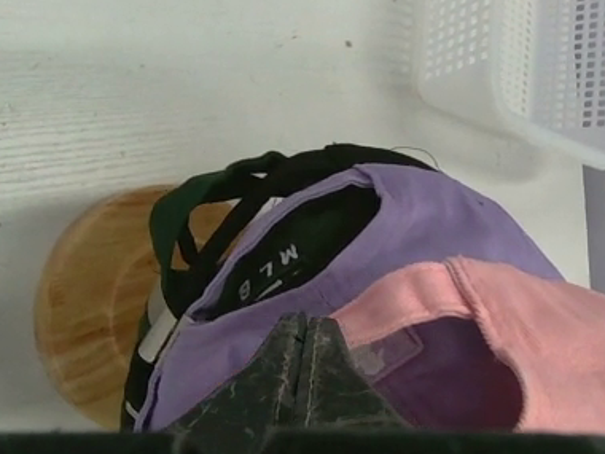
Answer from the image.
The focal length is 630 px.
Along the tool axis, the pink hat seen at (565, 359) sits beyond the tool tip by 0.7 centimeters.
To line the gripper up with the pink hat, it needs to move 7.0 centimeters to the right.
